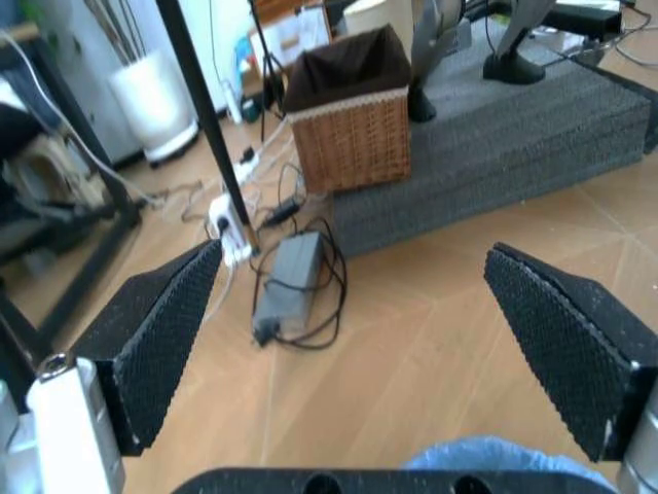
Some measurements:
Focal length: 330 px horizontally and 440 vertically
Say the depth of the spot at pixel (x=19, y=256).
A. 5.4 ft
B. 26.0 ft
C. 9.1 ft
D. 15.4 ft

A. 5.4 ft

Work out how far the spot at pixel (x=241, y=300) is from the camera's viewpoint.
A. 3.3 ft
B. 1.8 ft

A. 3.3 ft

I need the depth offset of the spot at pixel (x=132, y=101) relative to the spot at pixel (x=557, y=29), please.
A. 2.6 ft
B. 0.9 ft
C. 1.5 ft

A. 2.6 ft

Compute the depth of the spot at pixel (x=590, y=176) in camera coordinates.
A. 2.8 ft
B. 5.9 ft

A. 2.8 ft

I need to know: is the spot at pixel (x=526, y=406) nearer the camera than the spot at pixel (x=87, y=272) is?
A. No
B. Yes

B. Yes

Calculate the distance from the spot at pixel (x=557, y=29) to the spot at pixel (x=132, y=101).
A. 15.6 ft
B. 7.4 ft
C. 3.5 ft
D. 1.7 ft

B. 7.4 ft

